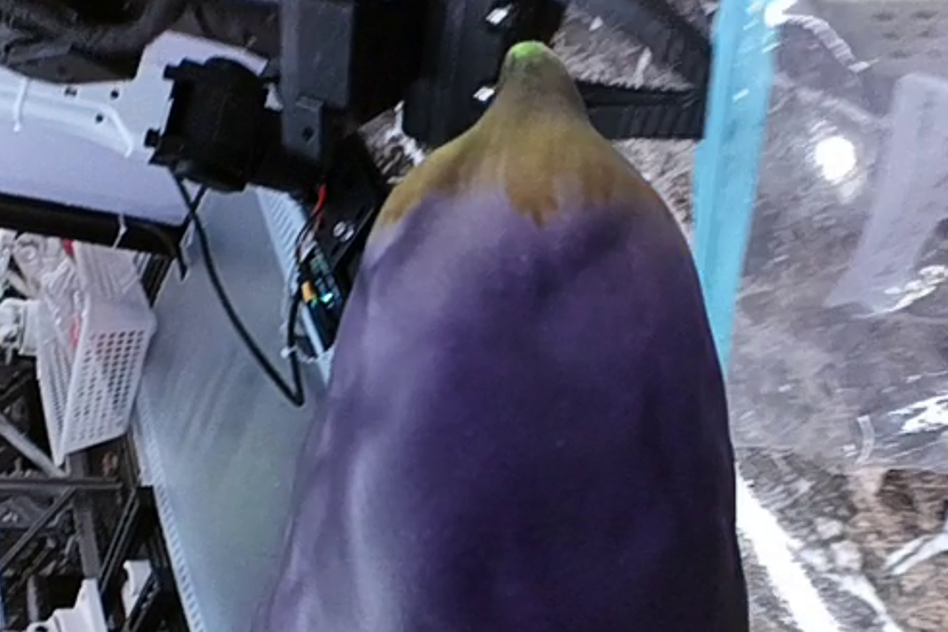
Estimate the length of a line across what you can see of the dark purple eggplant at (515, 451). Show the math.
Real size ≈ 4.7 cm
Edge pixels: (306, 451), (730, 451)
Size in pixels = 730 - 306 = 424 px
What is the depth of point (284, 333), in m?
0.514
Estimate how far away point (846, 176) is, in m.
0.239
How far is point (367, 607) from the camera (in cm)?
6.0
